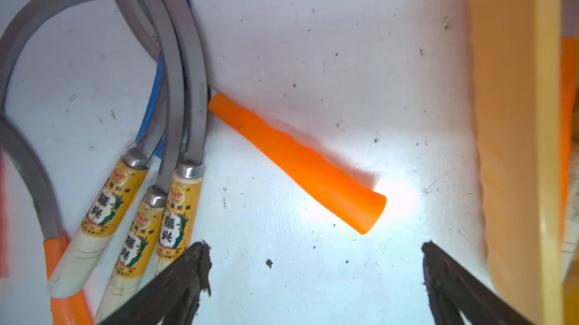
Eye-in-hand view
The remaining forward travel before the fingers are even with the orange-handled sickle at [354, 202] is 5 cm.
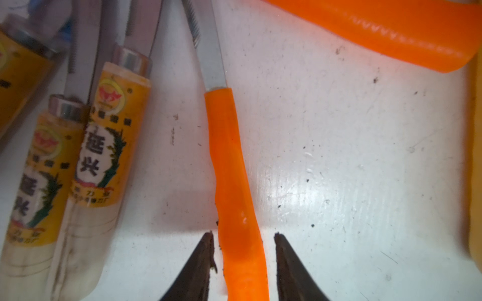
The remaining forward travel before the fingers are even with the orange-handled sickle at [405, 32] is 5 cm.
